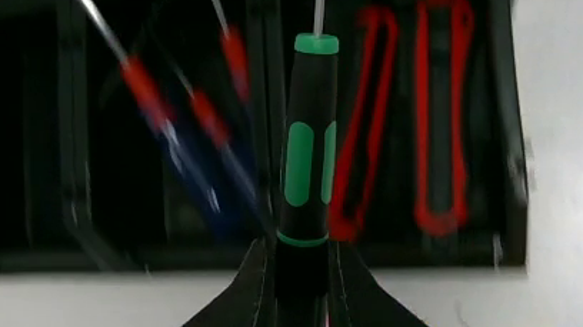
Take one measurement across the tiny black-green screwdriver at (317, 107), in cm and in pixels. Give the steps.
True size ≈ 1.1 cm
Endpoints: (287, 106), (334, 108)
Size in pixels = √((334 − 287)² + (108 − 106)²) = 47 px
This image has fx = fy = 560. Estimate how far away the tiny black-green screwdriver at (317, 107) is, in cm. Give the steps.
Distance from the camera = focal length × true size ÷ size in pixels = 560 × 1.1 ÷ 47 = 13.1 cm
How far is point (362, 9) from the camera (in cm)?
32.5
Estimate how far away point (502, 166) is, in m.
0.25
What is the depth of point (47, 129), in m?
0.42
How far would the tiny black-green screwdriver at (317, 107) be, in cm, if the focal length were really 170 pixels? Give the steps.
Distance from the camera = focal length × true size ÷ size in pixels = 170 × 1.1 ÷ 47 = 4.0 cm
